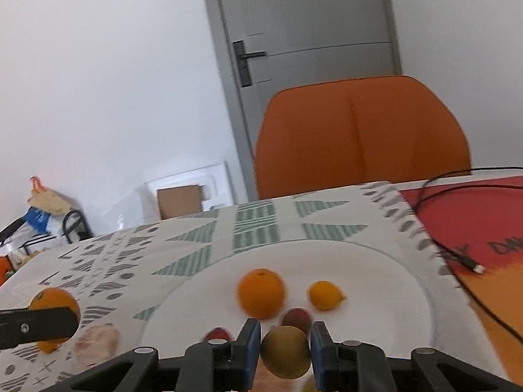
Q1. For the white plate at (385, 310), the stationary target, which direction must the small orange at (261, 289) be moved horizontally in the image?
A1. right

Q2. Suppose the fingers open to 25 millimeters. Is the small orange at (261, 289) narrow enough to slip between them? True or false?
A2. false

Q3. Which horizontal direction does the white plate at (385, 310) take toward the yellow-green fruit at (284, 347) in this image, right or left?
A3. left

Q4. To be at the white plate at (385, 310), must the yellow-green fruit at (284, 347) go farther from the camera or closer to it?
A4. farther

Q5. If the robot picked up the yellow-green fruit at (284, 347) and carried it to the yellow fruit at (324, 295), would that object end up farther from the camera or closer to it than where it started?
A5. farther

